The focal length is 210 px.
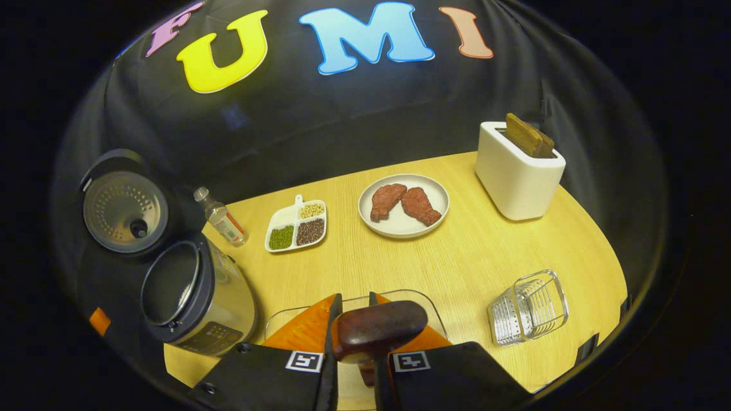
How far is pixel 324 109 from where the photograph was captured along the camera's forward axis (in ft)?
1.804

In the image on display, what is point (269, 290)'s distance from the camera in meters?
0.362

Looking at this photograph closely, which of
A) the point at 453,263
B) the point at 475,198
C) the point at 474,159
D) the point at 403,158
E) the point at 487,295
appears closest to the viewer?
the point at 487,295

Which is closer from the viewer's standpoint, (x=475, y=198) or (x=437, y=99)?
(x=475, y=198)

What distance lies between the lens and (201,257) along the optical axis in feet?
0.814

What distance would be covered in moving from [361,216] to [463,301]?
27.5 cm

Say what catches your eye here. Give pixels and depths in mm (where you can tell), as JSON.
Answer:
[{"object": "wooden spoon", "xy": [380, 329], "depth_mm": 64}, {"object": "clear glass dish", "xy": [356, 397]}]

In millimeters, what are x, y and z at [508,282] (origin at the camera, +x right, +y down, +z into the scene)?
(248, 146, 265)

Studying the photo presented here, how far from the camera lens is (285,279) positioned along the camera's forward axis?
37.8 centimetres

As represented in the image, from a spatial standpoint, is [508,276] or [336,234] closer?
[508,276]

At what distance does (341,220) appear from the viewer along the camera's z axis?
48.6cm

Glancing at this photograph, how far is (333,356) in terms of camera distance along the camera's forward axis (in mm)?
61

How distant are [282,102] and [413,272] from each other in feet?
2.020

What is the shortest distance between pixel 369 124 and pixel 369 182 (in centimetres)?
21.5

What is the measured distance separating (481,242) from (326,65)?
2.119 feet

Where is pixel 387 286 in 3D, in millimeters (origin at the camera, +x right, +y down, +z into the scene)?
(39, 157, 327)

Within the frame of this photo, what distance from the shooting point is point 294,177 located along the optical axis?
0.688 m

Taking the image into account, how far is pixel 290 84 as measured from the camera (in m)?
0.478
